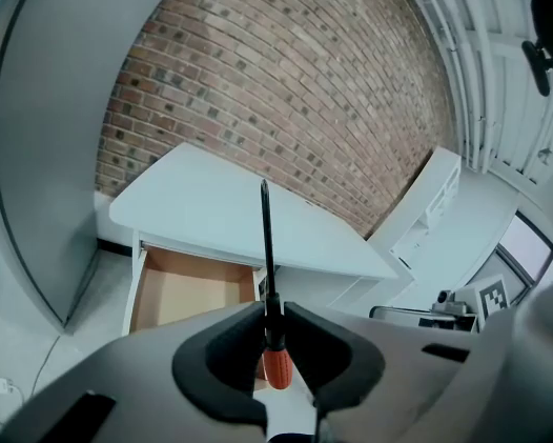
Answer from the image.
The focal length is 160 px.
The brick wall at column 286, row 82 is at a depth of 24.1in.
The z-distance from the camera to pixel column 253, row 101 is 24.7in.
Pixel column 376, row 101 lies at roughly 31.0in from the camera.
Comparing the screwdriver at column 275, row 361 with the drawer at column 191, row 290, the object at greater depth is the drawer.
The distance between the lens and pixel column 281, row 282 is 44.5in.
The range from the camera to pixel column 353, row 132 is 34.4in.
